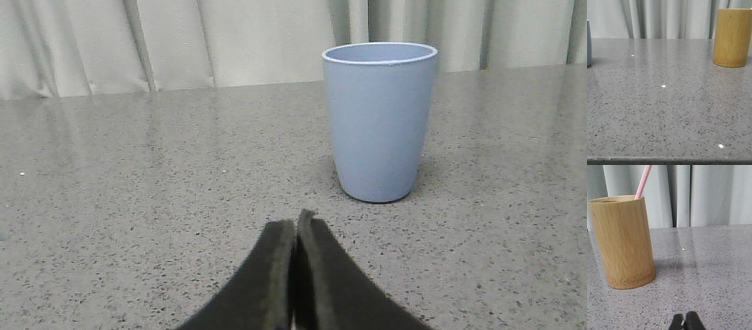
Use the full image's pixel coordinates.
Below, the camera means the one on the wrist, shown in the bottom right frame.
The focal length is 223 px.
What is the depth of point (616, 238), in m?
0.303
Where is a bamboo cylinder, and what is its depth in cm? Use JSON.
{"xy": [622, 240], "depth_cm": 30.5}
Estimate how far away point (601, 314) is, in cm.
28.4
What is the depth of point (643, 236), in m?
0.320
